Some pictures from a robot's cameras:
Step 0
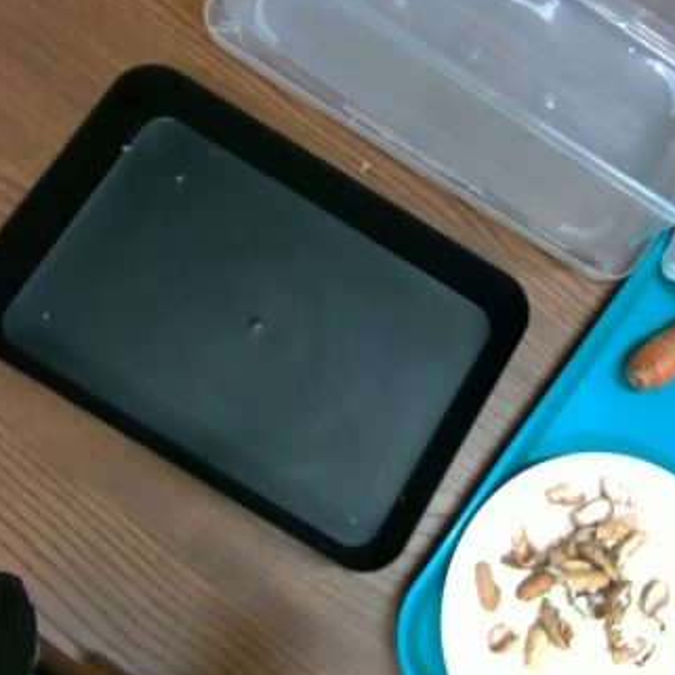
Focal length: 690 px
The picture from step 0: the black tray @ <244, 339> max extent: 10.9 inches.
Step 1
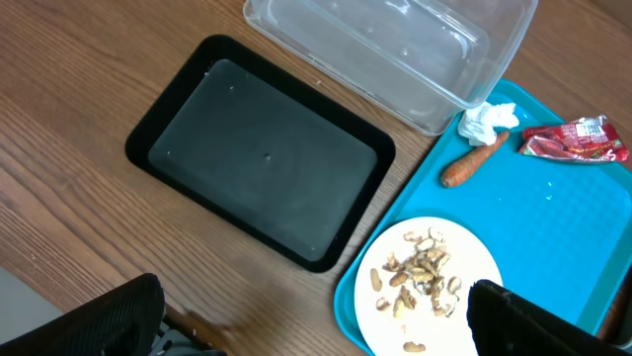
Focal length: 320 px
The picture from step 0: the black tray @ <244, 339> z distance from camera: 15.6 inches.
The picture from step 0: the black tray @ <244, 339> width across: 7.5 inches.
